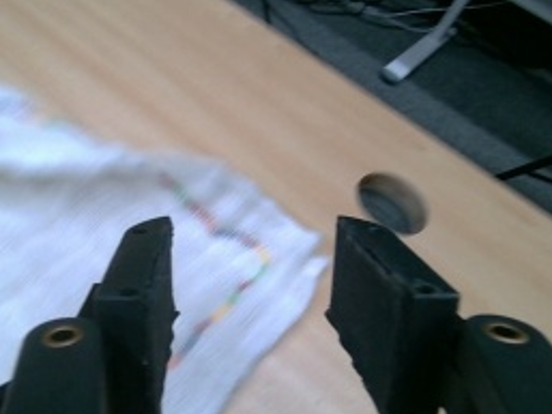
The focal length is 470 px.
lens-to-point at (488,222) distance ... 13.0 in
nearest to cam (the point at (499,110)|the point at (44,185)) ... the point at (44,185)
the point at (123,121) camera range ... 10.8 in
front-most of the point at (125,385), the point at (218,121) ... the point at (125,385)
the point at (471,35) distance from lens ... 76.2 in
